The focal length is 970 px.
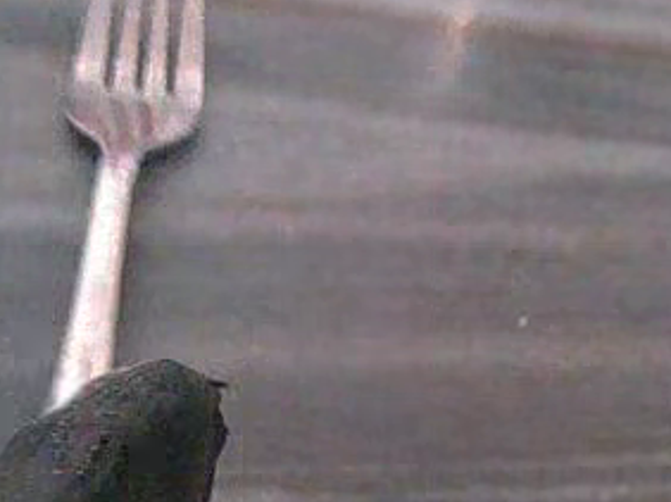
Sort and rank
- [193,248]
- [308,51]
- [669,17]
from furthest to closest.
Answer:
1. [669,17]
2. [308,51]
3. [193,248]

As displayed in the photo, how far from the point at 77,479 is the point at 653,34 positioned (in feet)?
0.657

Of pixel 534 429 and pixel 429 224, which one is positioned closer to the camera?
pixel 534 429

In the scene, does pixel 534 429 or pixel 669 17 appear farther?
pixel 669 17

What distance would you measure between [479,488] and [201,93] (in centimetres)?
9.2

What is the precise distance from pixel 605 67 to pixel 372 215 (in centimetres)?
8.3

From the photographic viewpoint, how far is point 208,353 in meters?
0.138

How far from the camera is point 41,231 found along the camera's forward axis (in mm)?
150

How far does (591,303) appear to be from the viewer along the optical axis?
159mm

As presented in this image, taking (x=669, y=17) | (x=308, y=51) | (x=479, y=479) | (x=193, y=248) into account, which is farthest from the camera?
(x=669, y=17)

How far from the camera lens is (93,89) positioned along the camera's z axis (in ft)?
0.579

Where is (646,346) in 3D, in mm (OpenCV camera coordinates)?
(51, 15, 153)

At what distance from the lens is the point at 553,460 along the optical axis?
133 millimetres

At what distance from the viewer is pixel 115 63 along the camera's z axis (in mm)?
183

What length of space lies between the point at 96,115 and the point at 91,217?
0.027 m

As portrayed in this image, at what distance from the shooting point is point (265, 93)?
18.6 cm

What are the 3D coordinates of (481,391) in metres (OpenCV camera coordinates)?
(0.022, 0.021, 0.141)

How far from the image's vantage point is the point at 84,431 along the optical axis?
7.9cm

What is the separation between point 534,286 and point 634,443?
33mm

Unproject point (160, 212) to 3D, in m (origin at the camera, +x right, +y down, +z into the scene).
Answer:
(-0.027, -0.006, 0.157)

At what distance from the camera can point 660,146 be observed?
0.650 feet

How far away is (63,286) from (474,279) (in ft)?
0.210
